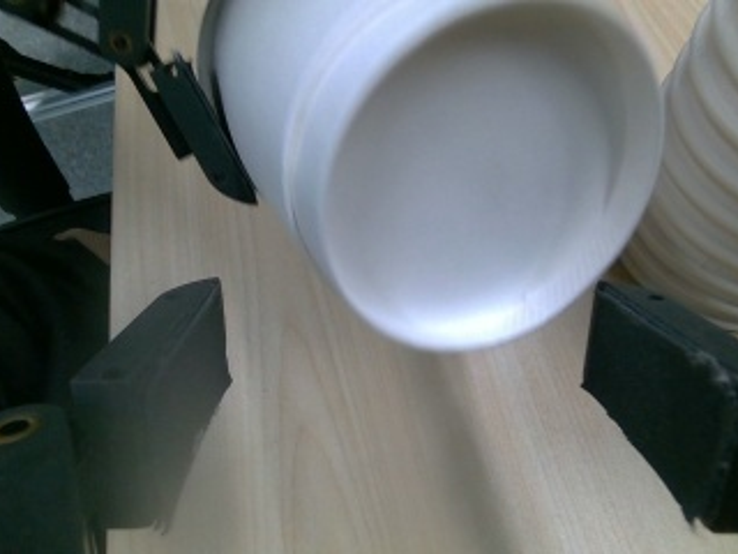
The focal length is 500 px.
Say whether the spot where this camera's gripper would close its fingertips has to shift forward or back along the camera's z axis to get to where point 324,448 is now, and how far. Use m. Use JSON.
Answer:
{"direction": "forward", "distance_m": 0.057}

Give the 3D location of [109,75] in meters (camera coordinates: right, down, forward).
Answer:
(-0.609, -0.474, 1.159)

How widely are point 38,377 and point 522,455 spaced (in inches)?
8.36

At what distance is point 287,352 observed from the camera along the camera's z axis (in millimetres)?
186

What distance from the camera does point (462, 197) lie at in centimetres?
8.3

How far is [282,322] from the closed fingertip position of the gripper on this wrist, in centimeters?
9.0

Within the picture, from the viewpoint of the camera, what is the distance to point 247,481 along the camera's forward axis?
167 millimetres

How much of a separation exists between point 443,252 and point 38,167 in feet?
1.449

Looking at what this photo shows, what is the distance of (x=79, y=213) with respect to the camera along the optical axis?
0.407 meters

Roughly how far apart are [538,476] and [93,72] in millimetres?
1354

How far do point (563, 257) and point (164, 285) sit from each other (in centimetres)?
16.5

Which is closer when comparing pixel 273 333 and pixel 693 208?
pixel 693 208

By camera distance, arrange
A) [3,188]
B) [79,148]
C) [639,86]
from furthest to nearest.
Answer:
[79,148] > [3,188] > [639,86]

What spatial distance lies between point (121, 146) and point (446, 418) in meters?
0.201

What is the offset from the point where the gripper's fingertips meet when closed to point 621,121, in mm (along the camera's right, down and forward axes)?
(35, -32, -30)

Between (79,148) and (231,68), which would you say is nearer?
(231,68)

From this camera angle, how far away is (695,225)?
0.484ft

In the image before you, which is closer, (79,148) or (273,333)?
(273,333)

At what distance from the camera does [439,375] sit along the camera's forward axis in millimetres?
177

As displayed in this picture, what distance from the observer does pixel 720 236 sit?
0.142 m

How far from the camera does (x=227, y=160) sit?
0.122m

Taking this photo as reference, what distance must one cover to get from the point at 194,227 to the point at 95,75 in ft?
3.878

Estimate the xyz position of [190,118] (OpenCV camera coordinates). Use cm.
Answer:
(-4.2, -3.8, 11.8)

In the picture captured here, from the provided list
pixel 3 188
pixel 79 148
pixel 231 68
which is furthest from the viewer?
pixel 79 148

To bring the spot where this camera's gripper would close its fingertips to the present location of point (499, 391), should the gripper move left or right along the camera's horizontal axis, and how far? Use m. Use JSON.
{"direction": "right", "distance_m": 0.037}

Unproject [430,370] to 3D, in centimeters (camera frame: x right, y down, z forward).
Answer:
(2.2, 3.3, 17.8)

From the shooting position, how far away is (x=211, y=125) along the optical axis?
0.119 metres
